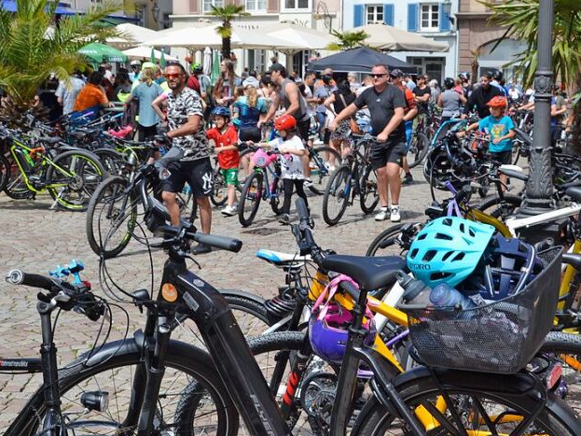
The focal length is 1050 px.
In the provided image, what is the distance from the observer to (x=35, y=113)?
14.7 metres

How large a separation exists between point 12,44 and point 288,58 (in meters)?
38.4

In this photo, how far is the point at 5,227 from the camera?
11.6 metres

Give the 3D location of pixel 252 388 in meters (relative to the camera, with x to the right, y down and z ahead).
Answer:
(-0.13, 0.58, 3.58)

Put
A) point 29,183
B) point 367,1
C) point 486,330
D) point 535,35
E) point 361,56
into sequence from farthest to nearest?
point 367,1 > point 361,56 > point 29,183 > point 535,35 > point 486,330

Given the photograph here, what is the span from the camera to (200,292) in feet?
11.5

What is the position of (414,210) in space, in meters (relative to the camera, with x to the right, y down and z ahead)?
(1.60, -0.10, 13.57)

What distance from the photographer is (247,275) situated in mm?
9001

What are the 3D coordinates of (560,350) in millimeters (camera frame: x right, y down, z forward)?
(1022, 500, 4015)

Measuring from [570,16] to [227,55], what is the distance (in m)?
19.0

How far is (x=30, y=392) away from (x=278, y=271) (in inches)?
151

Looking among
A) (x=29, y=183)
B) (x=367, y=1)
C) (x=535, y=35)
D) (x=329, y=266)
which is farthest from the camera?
(x=367, y=1)

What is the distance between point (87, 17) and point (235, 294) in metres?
11.7

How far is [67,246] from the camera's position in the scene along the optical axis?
34.3 feet

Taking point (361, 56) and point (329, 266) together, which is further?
point (361, 56)

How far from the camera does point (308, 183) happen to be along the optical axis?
42.4ft

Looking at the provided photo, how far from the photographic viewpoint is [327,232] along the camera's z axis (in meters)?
11.8

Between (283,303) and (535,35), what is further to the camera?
(535,35)

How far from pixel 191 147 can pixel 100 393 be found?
684 centimetres

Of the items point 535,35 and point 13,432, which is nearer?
point 13,432

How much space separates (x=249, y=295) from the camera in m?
4.59

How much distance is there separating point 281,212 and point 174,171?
2535 millimetres

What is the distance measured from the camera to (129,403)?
12.3ft
